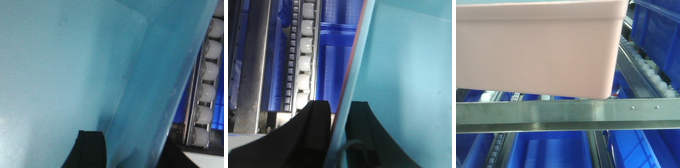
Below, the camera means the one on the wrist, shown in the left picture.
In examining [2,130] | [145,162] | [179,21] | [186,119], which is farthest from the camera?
[186,119]

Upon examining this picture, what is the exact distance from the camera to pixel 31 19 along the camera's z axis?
187mm

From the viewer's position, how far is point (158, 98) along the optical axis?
0.103 meters

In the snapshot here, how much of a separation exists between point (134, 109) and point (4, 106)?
9.7cm

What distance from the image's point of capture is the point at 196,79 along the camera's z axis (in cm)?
31.3

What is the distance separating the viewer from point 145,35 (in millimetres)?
210

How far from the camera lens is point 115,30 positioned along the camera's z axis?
0.206m

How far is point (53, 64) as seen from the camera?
0.591 ft

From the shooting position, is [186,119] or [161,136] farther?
[186,119]

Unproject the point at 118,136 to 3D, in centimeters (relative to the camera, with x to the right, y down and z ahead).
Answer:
(0.4, 3.7, 15.7)

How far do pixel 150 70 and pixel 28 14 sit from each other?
111 millimetres

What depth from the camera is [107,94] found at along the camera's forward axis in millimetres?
203

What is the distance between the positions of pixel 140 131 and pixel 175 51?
1.69 inches

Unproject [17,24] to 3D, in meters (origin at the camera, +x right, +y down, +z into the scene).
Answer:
(-0.075, -0.047, 0.184)

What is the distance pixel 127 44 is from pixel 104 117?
0.233 feet

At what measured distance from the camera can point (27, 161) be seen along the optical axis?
17.2cm

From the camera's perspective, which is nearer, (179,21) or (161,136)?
(161,136)

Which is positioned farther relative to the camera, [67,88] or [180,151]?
[67,88]

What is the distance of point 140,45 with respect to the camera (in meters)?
0.213

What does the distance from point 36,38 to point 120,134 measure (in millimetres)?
102

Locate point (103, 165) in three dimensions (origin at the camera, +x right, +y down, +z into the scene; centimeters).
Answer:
(-0.3, 3.1, 8.4)

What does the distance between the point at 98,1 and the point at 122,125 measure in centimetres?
11.5

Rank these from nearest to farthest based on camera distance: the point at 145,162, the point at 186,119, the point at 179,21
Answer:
the point at 145,162
the point at 179,21
the point at 186,119
